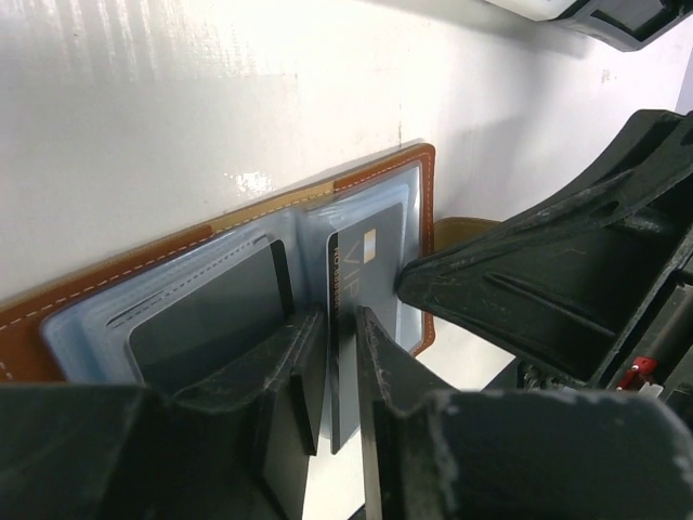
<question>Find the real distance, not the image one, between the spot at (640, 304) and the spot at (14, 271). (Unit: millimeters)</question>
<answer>Just about 179 mm.</answer>
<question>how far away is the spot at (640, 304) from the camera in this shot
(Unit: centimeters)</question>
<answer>14.2 cm.</answer>
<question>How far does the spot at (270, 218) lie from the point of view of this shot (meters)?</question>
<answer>About 0.131 m from the camera.</answer>
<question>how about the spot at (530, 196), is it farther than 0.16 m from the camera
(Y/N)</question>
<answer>Y</answer>
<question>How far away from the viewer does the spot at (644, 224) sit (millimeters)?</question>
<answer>Its depth is about 139 mm.</answer>
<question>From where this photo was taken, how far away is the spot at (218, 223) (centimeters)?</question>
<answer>About 12.0 cm.</answer>
